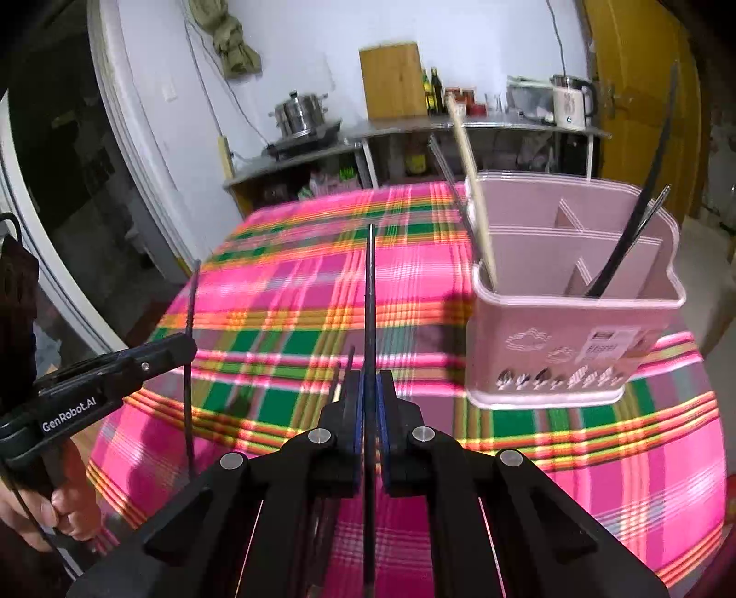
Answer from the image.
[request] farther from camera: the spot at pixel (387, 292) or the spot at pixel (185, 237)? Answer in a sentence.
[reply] The farther one is the spot at pixel (185, 237).
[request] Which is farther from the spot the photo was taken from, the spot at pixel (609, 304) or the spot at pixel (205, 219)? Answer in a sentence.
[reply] The spot at pixel (205, 219) is deeper.
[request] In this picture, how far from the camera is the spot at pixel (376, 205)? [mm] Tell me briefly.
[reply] Close to 488 mm.
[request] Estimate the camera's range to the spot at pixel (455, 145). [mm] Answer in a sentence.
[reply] It's roughly 1236 mm from the lens.
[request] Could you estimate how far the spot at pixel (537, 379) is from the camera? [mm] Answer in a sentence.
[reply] The camera is 166 mm from the spot at pixel (537, 379).
